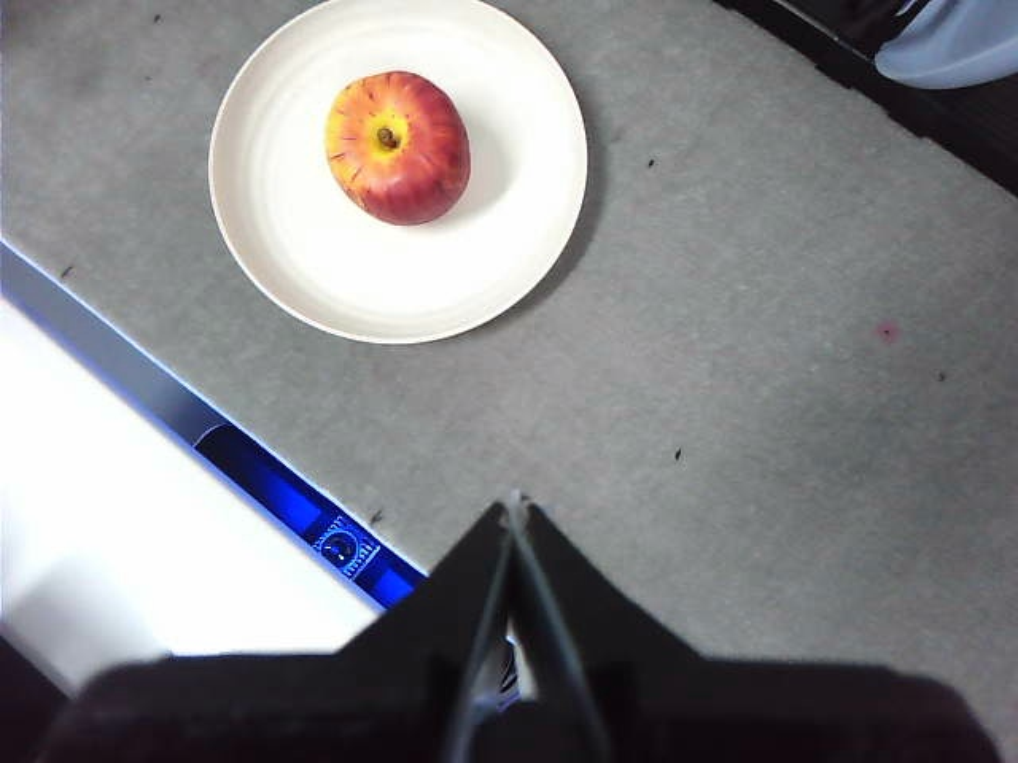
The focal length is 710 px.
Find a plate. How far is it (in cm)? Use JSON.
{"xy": [509, 237], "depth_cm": 39.0}
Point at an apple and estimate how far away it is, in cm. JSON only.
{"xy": [396, 148], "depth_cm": 34.2}
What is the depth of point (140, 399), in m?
0.381
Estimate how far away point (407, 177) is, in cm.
34.1
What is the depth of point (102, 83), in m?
0.411
